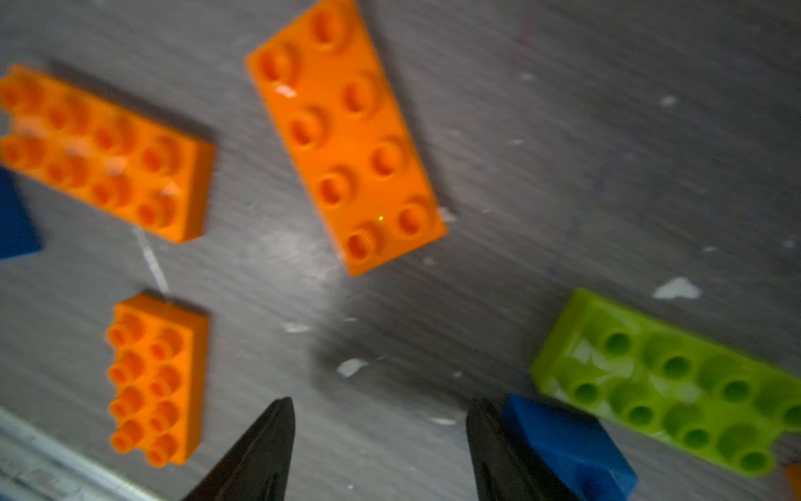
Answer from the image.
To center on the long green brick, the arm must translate right.
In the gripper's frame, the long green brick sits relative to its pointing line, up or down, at one inch up.
